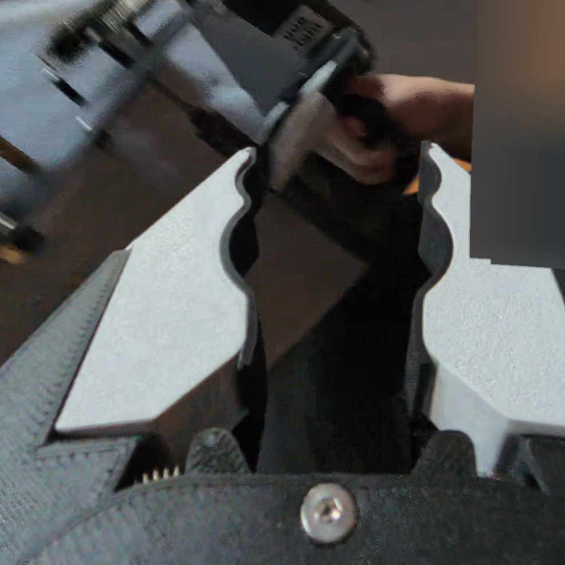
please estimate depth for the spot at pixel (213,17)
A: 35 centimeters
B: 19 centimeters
A: 35 centimeters
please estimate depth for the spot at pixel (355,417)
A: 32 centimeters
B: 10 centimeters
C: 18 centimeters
A: 32 centimeters
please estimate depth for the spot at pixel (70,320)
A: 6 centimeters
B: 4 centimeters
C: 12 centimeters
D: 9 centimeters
D: 9 centimeters
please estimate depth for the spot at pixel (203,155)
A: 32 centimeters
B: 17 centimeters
A: 32 centimeters
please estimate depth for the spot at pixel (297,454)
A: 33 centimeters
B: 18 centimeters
A: 33 centimeters
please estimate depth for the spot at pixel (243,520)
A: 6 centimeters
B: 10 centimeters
A: 6 centimeters
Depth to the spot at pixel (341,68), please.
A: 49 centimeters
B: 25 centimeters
B: 25 centimeters
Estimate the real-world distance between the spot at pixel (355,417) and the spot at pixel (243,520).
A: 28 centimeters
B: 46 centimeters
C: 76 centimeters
A: 28 centimeters
